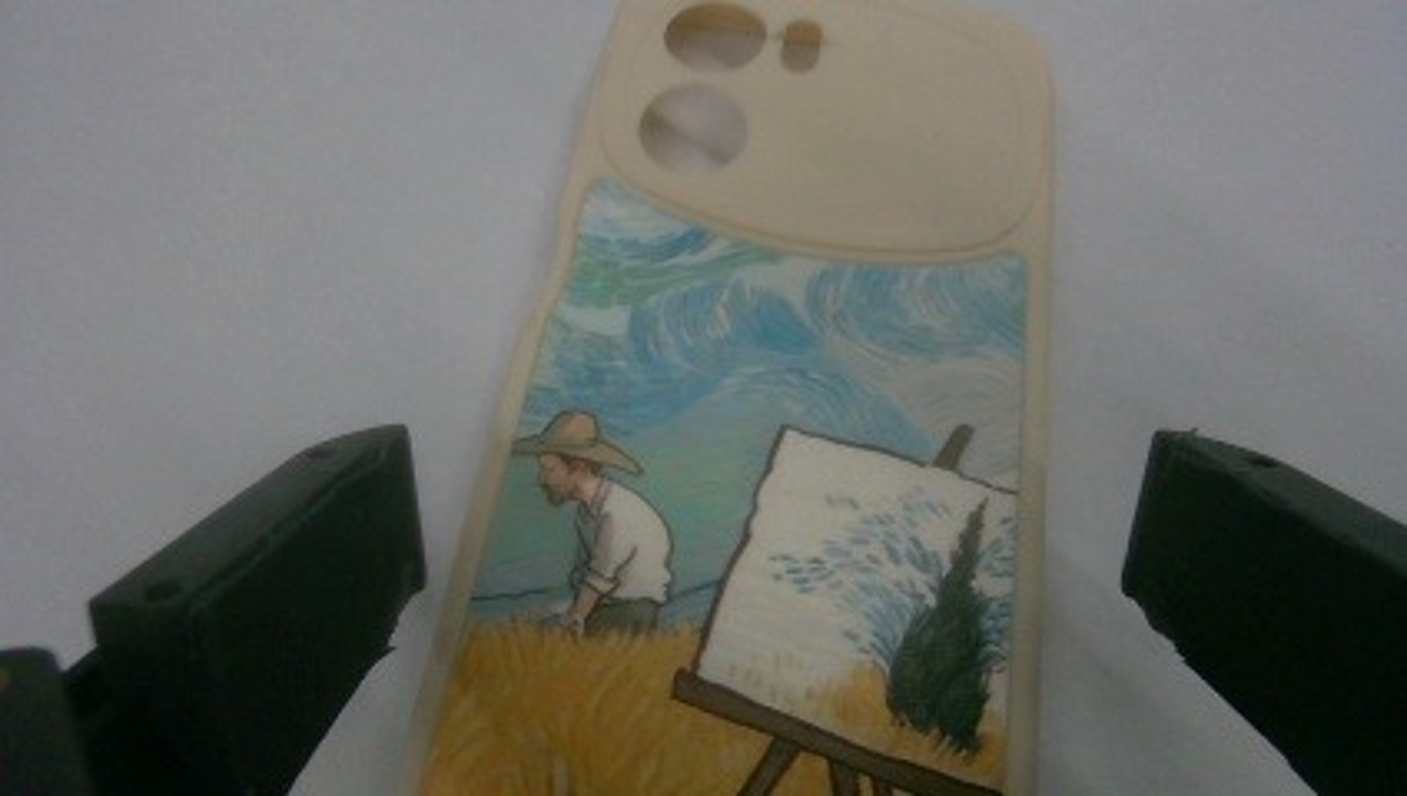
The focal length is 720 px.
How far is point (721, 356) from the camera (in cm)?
10.6
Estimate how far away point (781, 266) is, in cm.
11.2
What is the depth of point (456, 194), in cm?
13.2
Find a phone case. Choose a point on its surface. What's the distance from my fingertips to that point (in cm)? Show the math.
Where the fingertips would meet: pixel (759, 440), depth ≈ 11.2 cm
Phone case: pixel (741, 625), depth ≈ 9.3 cm
Ahead = object depth - fingertip depth = 9.3 - 11.2 = -1.9 cm
Right of the fingertips ≈ -0.4 cm
Down from the fingertips ≈ 2.3 cm
Distance = √(ahead² + right² + down²) = √((-1.9)² + (-0.4)² + 2.3²) = 3.0 cm
